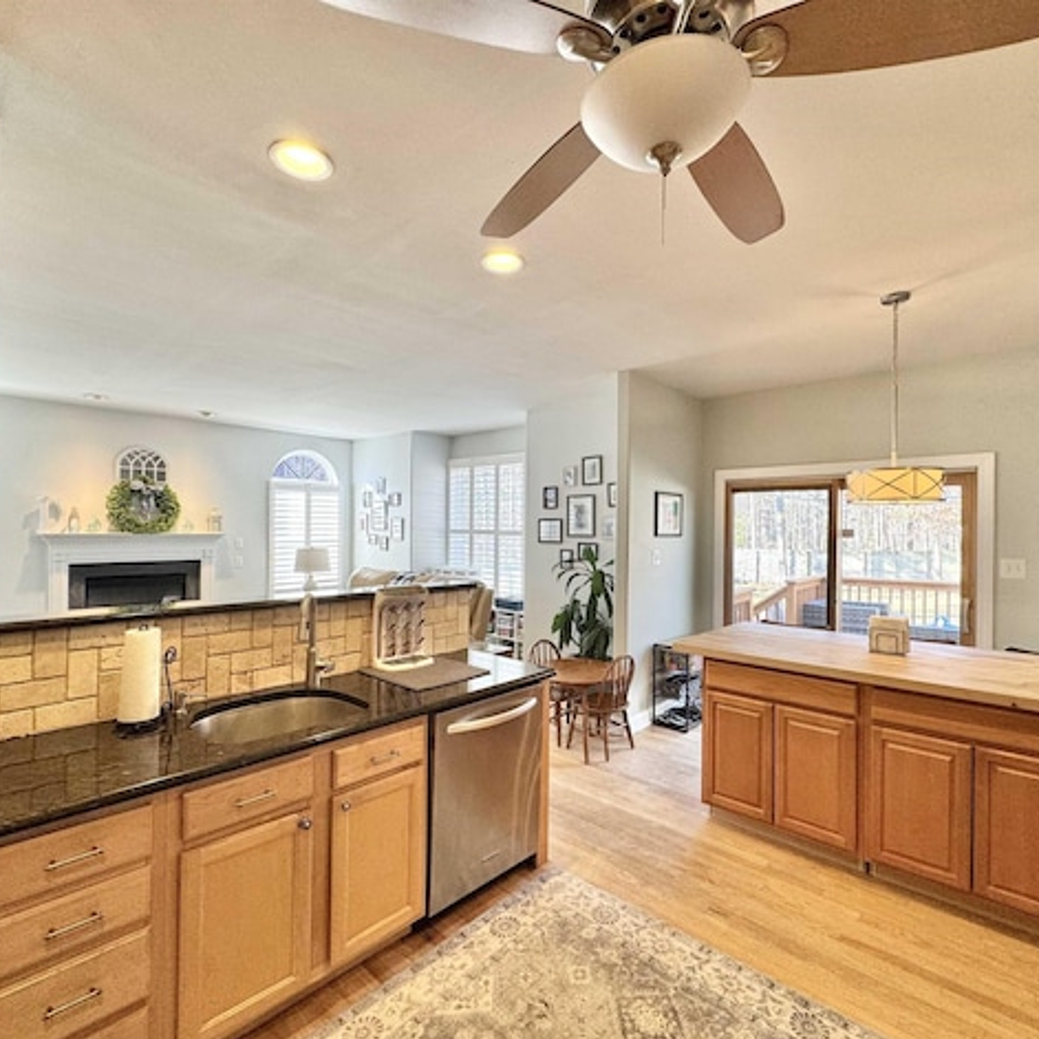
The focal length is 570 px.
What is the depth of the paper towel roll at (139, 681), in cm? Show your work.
Endpoints: (145, 626), (137, 725)
True span: about 30.8 cm
Span in the image = sqrt((145 - 137)^2 + (725 - 626)^2) = 99 px
Depth = focal length * true span / span in the image = 570 * 30.8 / 99 = 177.3 cm
